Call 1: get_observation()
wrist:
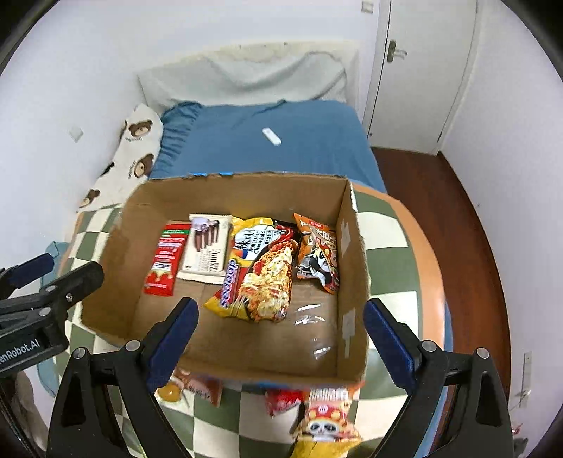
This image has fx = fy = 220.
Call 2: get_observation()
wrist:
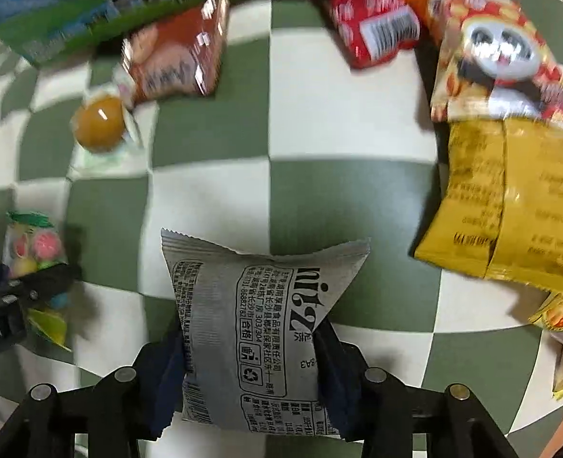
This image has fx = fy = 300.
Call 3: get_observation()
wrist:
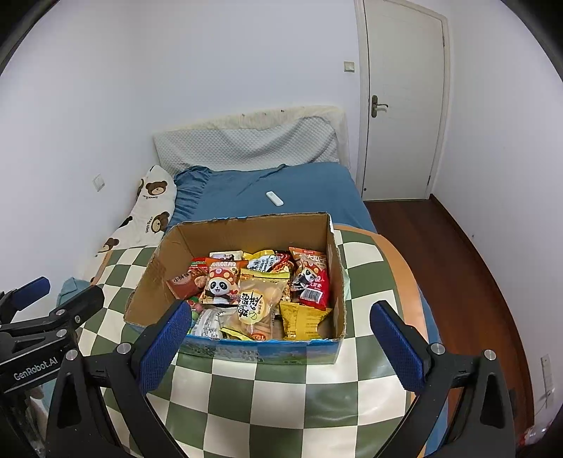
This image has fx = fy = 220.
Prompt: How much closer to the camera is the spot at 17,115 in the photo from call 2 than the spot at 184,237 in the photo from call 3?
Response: 26.4 cm.

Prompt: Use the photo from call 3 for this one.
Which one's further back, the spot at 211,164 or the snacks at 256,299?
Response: The spot at 211,164.

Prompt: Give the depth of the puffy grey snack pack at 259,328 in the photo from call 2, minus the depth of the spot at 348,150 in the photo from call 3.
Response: -142.4 cm.

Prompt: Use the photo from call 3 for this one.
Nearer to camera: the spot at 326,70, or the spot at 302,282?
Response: The spot at 302,282.

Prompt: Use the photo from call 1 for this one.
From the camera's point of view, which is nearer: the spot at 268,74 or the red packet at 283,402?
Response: The red packet at 283,402.

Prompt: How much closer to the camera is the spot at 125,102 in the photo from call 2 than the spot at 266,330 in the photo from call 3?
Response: 12.7 cm.

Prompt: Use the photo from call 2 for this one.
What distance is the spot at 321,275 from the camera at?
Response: 9.8 cm.

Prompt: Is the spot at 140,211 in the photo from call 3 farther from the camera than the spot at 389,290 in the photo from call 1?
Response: Yes.

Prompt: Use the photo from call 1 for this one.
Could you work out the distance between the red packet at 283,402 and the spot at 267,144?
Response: 103.1 cm.

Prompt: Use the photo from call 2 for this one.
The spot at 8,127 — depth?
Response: 19.0 cm.

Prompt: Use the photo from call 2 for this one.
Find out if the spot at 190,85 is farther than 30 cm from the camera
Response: No.

